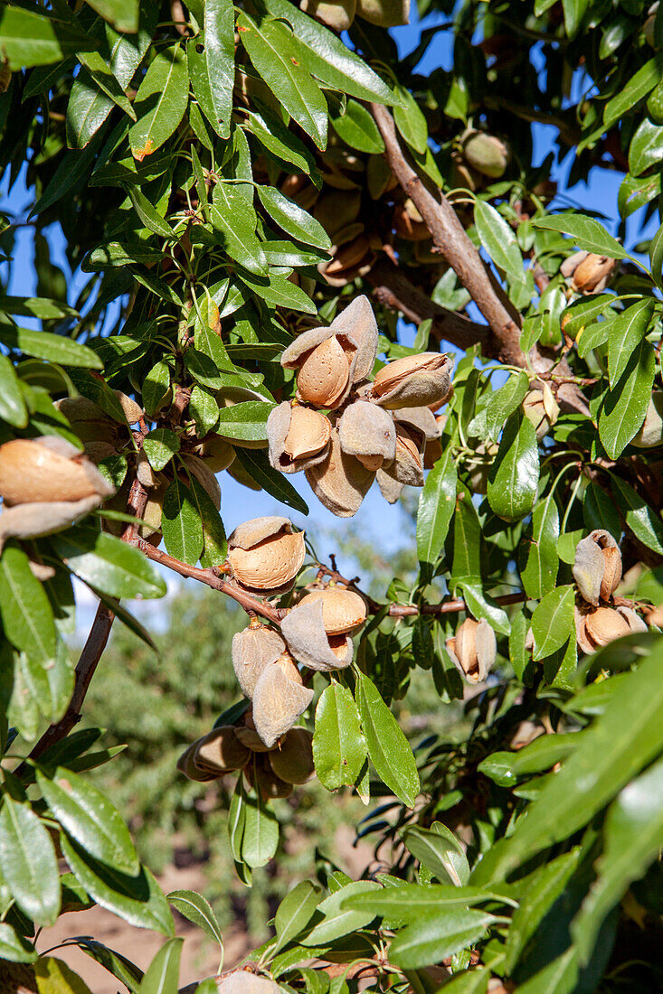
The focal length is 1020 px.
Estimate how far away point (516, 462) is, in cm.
44.9
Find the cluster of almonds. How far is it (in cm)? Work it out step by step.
Pixel: (356, 411)
Edge pixels: (336, 513), (366, 298)
Size in pixels = √((366 - 336)² + (513 - 298)²) = 217 px
True size ≈ 8.3 cm
Depth = focal length · true size / size in pixels = 1020 · 8.3 / 217 = 39.0 cm
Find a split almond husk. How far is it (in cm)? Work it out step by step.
Pixel: (278, 701)
Edge pixels: (268, 747), (288, 658)
Size in pixels = √((288 - 268)² + (747 - 658)²) = 91 px
True size ≈ 3.6 cm
Depth = focal length · true size / size in pixels = 1020 · 3.6 / 91 = 40.4 cm
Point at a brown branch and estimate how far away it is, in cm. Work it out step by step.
Pixel: (89, 648)
Edge pixels: (18, 775), (146, 491)
Size in pixels = √((146 - 18)² + (775 - 491)²) = 312 px
True size ≈ 12.7 cm
Depth = focal length · true size / size in pixels = 1020 · 12.7 / 312 = 41.5 cm
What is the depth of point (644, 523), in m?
0.465
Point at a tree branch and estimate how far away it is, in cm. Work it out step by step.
Pixel: (452, 245)
Edge pixels: (370, 106), (524, 364)
Size in pixels = √((524 - 370)² + (364 - 106)²) = 300 px
True size ≈ 15.8 cm
Depth = focal length · true size / size in pixels = 1020 · 15.8 / 300 = 53.7 cm
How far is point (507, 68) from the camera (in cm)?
71.1
